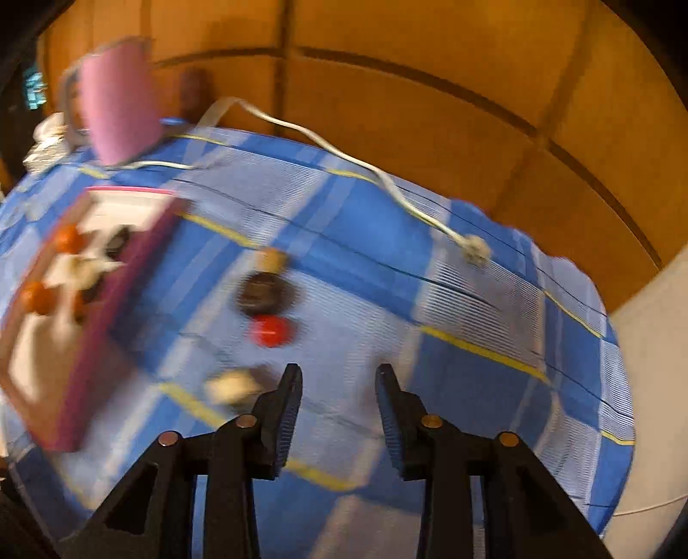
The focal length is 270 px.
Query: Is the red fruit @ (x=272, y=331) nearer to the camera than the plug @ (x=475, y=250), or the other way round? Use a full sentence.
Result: The nearer to the camera, of the plug @ (x=475, y=250) and the red fruit @ (x=272, y=331), is the red fruit.
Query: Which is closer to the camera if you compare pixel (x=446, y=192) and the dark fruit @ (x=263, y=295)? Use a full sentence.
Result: Of pixel (x=446, y=192) and the dark fruit @ (x=263, y=295), the camera is closer to the dark fruit @ (x=263, y=295).
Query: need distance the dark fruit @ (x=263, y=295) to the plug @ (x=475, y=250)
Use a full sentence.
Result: The 3D distance between the dark fruit @ (x=263, y=295) and the plug @ (x=475, y=250) comes to 23.2cm.
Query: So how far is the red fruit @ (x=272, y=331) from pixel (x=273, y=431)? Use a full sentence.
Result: The segment joining the red fruit @ (x=272, y=331) and pixel (x=273, y=431) has a length of 12.2cm.
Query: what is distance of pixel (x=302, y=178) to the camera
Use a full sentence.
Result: The range from the camera to pixel (x=302, y=178) is 31.4cm.
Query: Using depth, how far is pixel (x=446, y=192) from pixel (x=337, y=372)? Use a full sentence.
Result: The Euclidean distance from pixel (x=446, y=192) to pixel (x=337, y=372) measures 31.7cm.
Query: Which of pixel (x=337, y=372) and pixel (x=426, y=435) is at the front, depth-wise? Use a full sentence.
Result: The nearer to the camera, of pixel (x=337, y=372) and pixel (x=426, y=435), is pixel (x=426, y=435).
